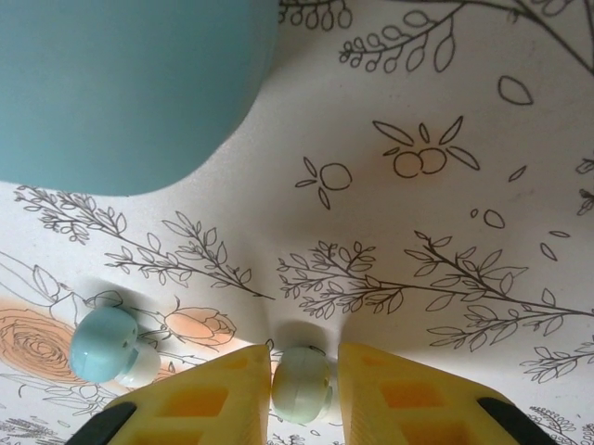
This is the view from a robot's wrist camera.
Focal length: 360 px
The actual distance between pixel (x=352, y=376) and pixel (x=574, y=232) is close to five centimetres.
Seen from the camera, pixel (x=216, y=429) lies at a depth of six centimetres.
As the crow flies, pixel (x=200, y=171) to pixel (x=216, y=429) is four centimetres.
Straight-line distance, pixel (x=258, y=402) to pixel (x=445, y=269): five centimetres.
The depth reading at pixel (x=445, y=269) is eight centimetres.
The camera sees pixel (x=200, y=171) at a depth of seven centimetres.
